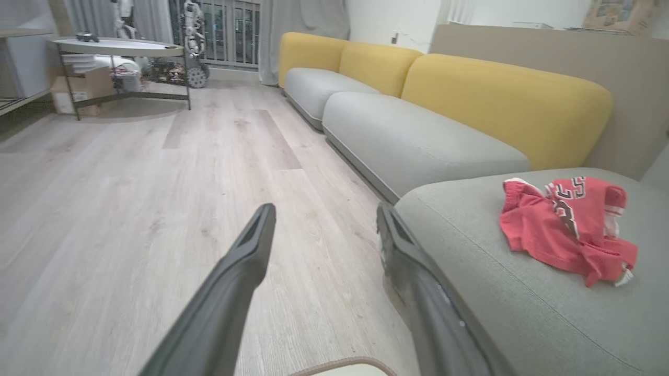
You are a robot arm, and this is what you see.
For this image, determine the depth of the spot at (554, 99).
1046 millimeters
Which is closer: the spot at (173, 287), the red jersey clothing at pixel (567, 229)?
the red jersey clothing at pixel (567, 229)
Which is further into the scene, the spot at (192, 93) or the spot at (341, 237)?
the spot at (192, 93)
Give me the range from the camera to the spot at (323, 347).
611 millimeters
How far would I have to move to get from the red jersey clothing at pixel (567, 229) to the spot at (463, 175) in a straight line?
498 millimeters
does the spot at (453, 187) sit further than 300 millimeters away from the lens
yes
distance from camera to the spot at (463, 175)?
922 millimeters
